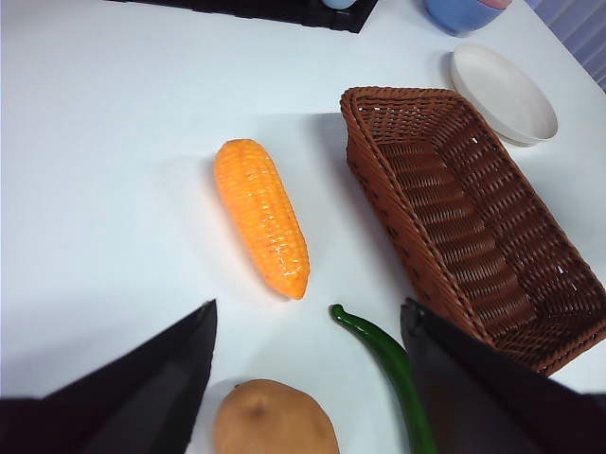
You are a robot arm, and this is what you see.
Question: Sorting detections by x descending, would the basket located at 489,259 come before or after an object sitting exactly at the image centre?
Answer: before

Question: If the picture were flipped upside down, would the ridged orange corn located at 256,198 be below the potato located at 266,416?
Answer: yes

